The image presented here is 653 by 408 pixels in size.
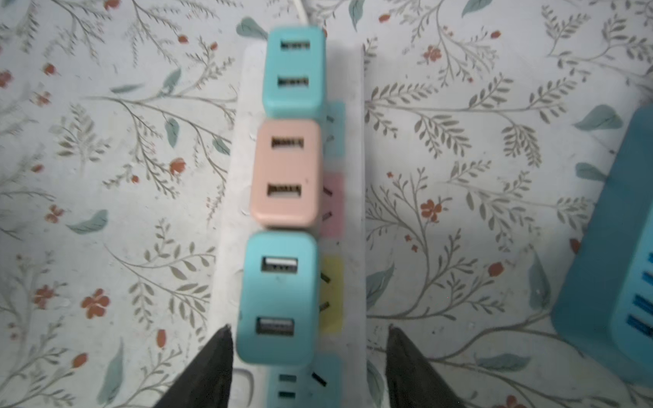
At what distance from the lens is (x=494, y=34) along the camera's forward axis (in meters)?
0.202

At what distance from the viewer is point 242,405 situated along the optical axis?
11.7 cm

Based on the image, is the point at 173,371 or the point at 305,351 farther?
the point at 173,371

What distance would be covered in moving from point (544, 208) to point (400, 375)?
14.9 cm

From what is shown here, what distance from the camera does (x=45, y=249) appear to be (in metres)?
0.160

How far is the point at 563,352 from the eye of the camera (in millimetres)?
153

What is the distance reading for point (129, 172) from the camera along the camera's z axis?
0.173 metres

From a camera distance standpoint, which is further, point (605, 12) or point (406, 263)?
point (605, 12)

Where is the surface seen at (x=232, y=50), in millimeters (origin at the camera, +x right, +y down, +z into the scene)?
(-76, -115, 197)

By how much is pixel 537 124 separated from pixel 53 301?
33.4 centimetres

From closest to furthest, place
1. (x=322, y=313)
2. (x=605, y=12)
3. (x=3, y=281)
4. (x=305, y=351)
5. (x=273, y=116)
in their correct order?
(x=305, y=351)
(x=273, y=116)
(x=322, y=313)
(x=3, y=281)
(x=605, y=12)

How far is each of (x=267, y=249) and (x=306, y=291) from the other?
0.019m

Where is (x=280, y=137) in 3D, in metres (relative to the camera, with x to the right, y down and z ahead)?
(-0.018, -0.024, 0.099)

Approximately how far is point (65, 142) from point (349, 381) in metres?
0.242

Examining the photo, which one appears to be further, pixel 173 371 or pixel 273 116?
pixel 173 371

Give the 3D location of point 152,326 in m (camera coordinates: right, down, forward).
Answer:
(-0.105, 0.069, 0.151)

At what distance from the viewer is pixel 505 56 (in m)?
0.197

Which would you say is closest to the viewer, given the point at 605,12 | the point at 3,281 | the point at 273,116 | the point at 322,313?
the point at 273,116

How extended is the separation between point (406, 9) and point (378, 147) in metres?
0.117

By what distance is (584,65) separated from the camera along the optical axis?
0.196 m

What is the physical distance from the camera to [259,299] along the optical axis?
0.085 m

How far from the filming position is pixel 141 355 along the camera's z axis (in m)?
0.147

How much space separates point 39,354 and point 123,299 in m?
0.055
